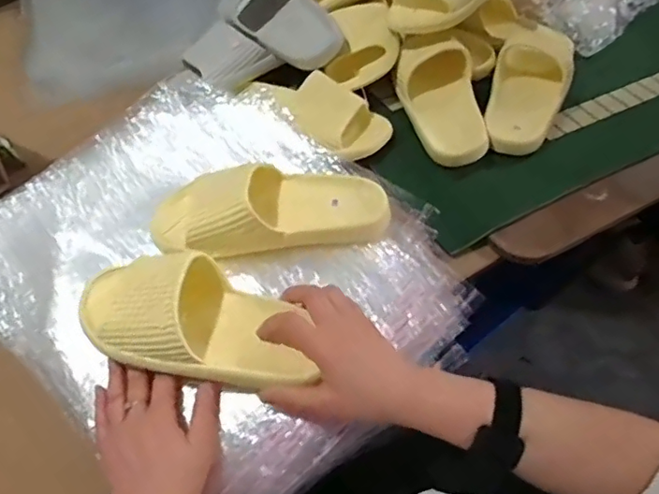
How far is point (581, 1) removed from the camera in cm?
97.3

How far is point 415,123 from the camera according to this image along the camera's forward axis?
0.75 metres

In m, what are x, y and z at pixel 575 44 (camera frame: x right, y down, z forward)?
(0.410, -0.339, 0.926)

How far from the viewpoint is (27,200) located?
0.61 meters

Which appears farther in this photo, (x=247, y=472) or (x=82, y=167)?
(x=82, y=167)

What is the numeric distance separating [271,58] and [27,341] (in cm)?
51.0

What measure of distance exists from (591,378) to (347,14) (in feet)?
3.84

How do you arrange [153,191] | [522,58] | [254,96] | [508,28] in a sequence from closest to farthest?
[153,191] < [254,96] < [522,58] < [508,28]

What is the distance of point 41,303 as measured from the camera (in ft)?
1.79

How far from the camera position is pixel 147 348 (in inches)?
19.06

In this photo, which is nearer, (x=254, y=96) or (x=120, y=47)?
(x=254, y=96)

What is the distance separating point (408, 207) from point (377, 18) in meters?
0.31

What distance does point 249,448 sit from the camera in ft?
1.58

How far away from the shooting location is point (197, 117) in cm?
69.8

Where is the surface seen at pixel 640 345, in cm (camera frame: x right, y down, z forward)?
(84.5, 26.9, 151.3)

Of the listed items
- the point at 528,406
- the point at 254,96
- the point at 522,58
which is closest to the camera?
the point at 528,406

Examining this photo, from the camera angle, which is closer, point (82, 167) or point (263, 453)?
point (263, 453)

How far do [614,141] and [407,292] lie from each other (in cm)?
46.3

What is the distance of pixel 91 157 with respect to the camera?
26.06 inches

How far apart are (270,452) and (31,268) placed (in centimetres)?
31.5

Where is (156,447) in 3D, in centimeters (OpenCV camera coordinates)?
(-14.4, 16.7, 45.0)

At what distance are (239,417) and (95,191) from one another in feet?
1.05

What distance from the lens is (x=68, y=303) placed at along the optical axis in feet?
1.81
